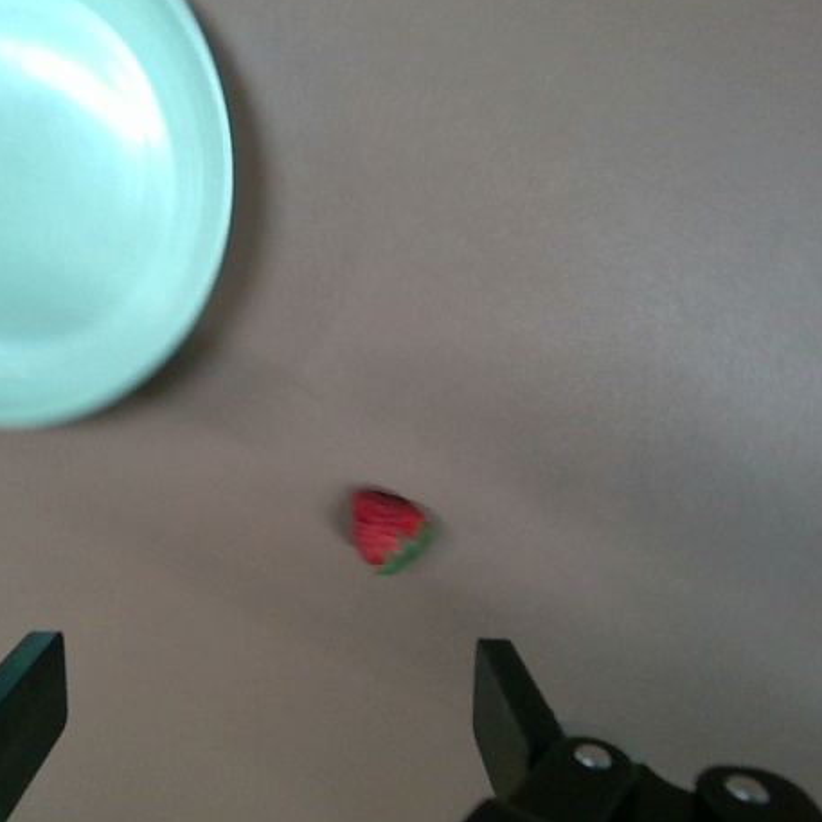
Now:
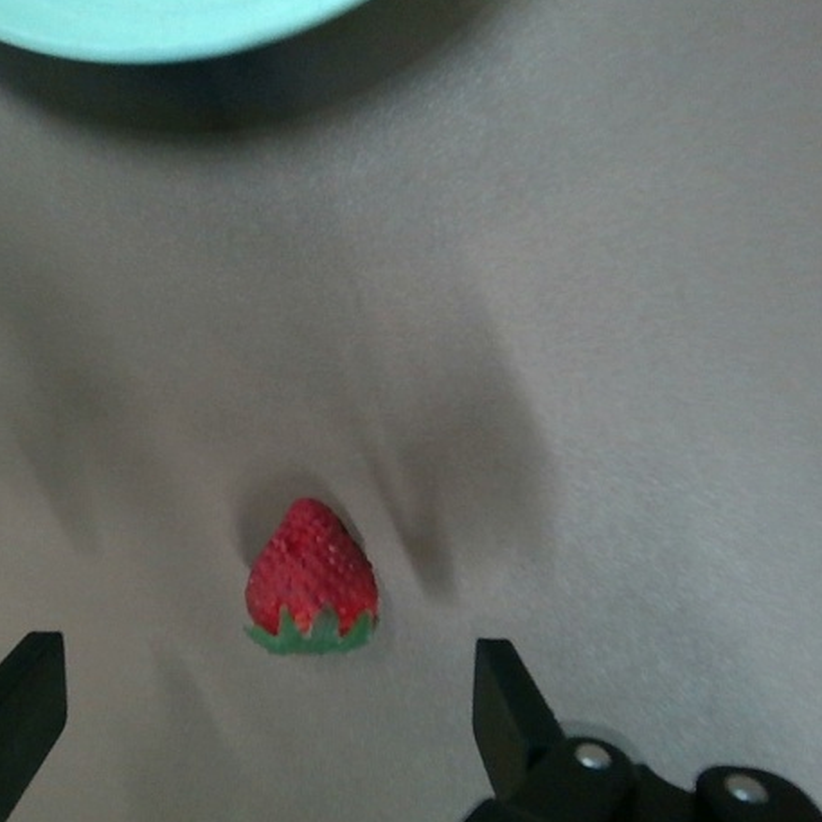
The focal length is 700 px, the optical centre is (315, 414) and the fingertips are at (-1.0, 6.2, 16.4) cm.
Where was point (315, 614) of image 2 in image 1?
[396, 542]
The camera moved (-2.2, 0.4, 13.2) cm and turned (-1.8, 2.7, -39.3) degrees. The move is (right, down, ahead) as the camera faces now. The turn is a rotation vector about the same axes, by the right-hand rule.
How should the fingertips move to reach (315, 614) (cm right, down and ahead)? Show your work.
Match in image 1: (396, 542)
Lens distortion: small
Corrected for the turn = (396, 542) rotated by (1.8, -2.7, 39.3) degrees = (274, 532)
Parallax in y = 532 - 614 = -82 px
Pixels from centre = 532 - 414 = 118 px
Depth = (focal length * move down - pixels from centre * move ahead) / parallax = (700 * 0.4 - 118 * 13.2) / (-82) = (280 - 1557.6) / (-82) = -1277.6 / (-82) = 15.6 cm
Right of the camera = (x - centre x) * depth / focal length = (315 - 315) * 15.6 / 700 = 0.0 cm
Down from the camera = (y - centre y) * depth / focal length = (614 - 414) * 15.6 / 700 = 4.5 cm
From the fingertips = (right, down, depth) - fingertips = (0.0, 4.5, 15.6) - (-1.0, 6.2, 16.4) = (1.0, -1.7, -0.8) cm
Between the fingers? maybe
